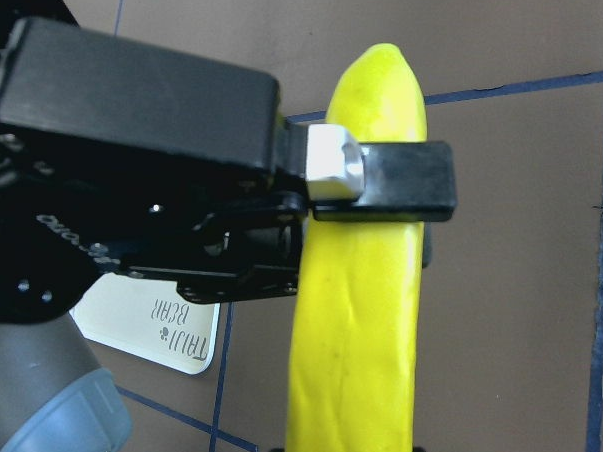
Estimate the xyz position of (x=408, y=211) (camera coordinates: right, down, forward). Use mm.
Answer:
(29, -4, 124)

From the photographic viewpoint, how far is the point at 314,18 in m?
0.58

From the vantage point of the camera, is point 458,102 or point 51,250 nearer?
point 51,250

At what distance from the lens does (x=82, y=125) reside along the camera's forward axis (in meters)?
0.09

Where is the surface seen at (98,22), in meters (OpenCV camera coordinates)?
(-0.407, -0.408, 0.926)

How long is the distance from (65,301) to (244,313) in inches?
16.79

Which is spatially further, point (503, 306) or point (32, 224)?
point (503, 306)

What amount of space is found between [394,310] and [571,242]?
0.32 m

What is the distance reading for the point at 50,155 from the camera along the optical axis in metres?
0.10

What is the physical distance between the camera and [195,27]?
0.73m

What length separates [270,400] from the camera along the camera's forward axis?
0.54 metres

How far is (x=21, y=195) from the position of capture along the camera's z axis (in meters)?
0.12

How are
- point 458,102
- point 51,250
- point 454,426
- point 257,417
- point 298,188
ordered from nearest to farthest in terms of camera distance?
point 298,188 < point 51,250 < point 454,426 < point 458,102 < point 257,417

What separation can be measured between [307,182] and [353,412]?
6.0 centimetres

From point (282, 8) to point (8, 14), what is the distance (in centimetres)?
53.9

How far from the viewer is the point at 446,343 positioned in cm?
42.5

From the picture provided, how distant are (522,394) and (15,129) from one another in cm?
40.9

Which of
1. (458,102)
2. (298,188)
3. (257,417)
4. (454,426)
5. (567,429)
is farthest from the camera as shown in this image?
(257,417)

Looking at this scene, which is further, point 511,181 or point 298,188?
point 511,181

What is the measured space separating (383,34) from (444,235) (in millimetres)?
241

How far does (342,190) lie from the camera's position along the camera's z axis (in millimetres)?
119

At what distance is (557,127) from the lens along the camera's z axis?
39.7 cm

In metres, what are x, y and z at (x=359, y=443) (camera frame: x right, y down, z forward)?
(0.015, 0.055, 0.117)
